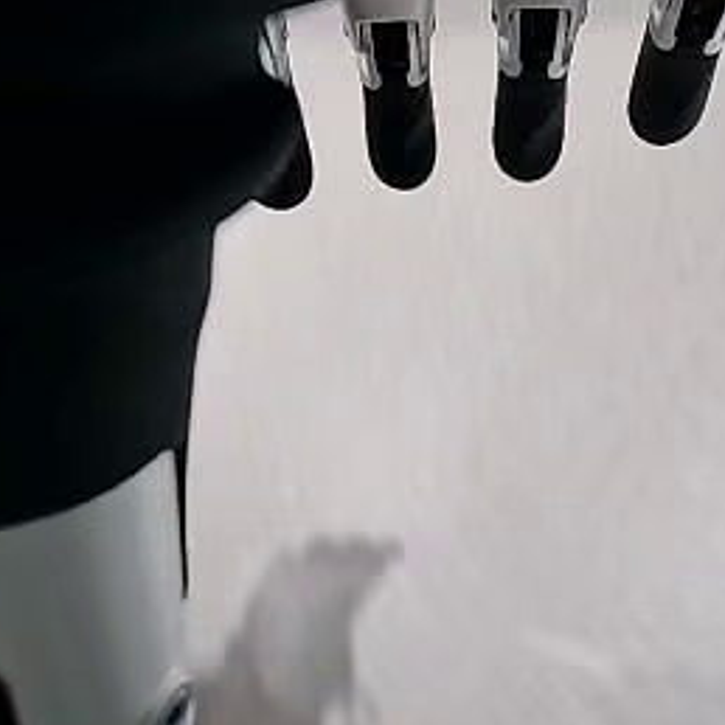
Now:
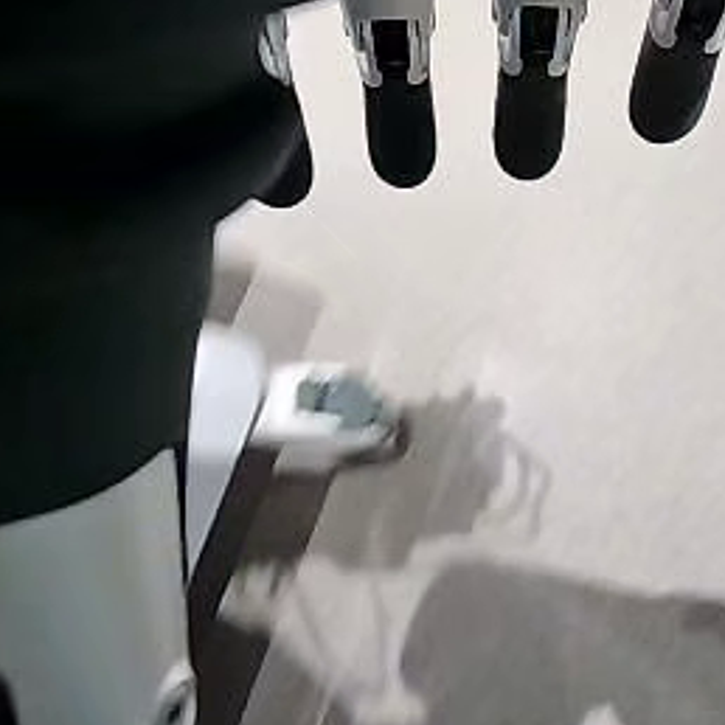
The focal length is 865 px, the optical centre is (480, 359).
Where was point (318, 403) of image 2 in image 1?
hidden
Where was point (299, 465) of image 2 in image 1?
out of view
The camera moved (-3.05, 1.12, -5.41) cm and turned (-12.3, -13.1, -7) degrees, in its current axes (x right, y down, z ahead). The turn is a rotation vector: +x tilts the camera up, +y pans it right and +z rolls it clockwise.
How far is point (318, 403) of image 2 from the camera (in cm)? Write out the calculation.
Match in image 1: hidden, so can't triangulate
Depth ≈ 66.6 cm
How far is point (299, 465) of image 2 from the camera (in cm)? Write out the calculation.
Match in image 1: out of view, so can't triangulate
Depth ≈ 85.5 cm
